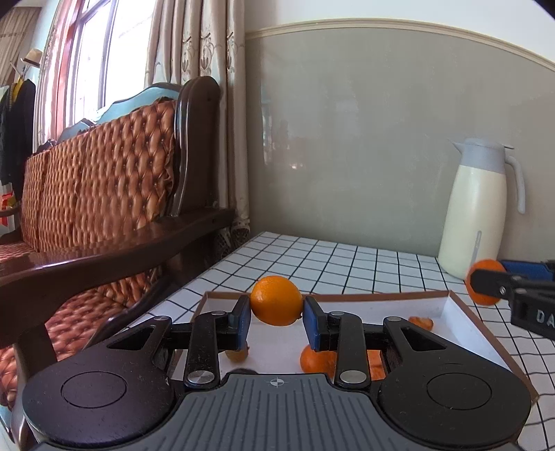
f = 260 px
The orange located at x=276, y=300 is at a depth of 13.9 centimetres.
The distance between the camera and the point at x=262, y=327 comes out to 30.9 centimetres.
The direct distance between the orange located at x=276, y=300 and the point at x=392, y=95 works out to 56.5 centimetres.
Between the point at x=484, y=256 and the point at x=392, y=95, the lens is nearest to the point at x=484, y=256.
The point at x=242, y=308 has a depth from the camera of 12.2 centimetres.
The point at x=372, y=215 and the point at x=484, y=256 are 28.3 centimetres apart.
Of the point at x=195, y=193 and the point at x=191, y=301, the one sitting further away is the point at x=195, y=193.
